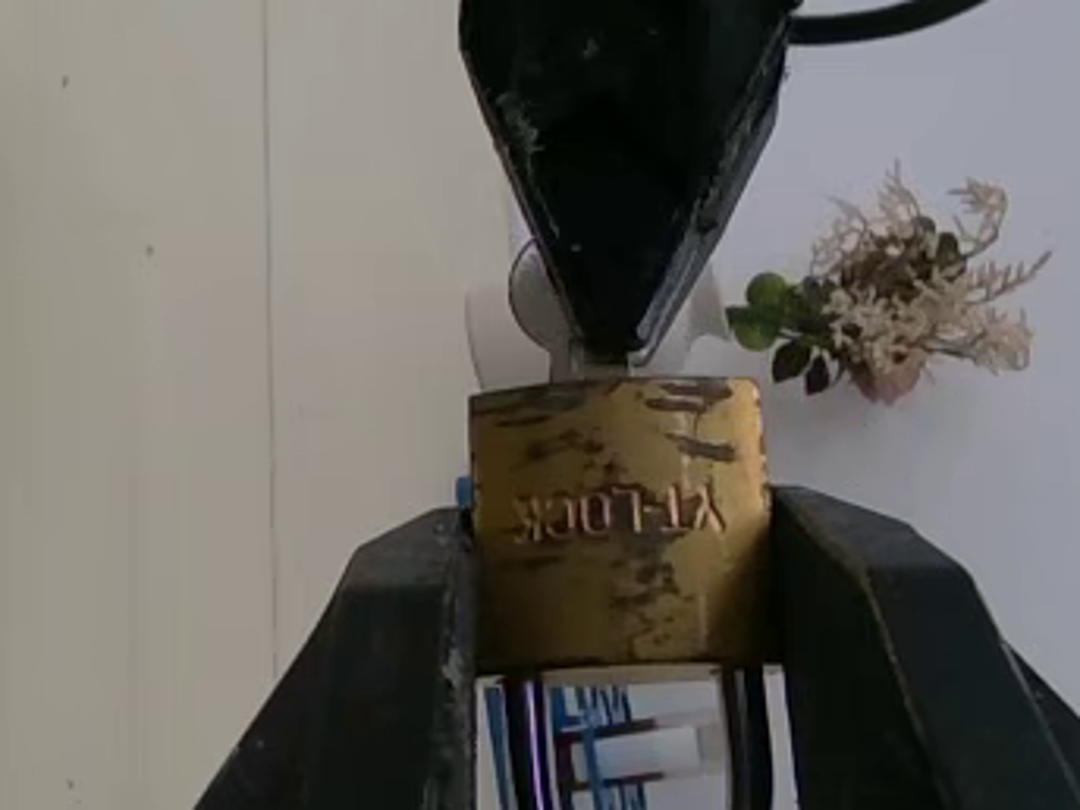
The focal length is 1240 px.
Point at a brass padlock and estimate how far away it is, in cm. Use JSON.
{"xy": [616, 488], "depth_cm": 9.7}
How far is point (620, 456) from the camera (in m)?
0.10
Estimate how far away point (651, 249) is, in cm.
10.5
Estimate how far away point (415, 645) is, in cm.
7.6
